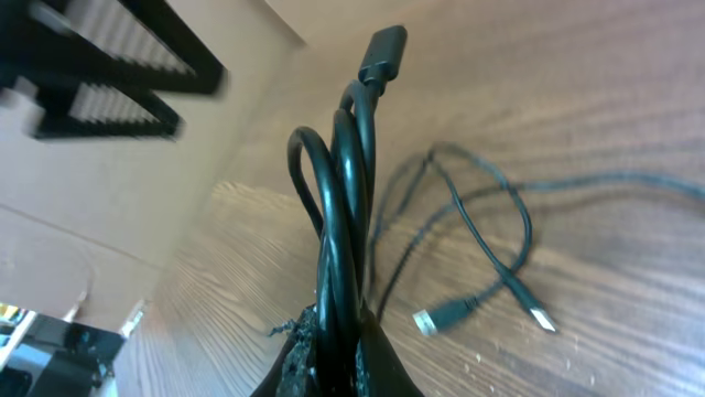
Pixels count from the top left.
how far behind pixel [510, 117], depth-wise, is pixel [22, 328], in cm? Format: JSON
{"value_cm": 278.7}

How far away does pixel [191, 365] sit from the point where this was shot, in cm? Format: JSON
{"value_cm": 50.2}

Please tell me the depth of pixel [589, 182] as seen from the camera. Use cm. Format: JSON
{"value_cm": 24.0}

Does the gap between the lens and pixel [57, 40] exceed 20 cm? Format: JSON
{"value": false}

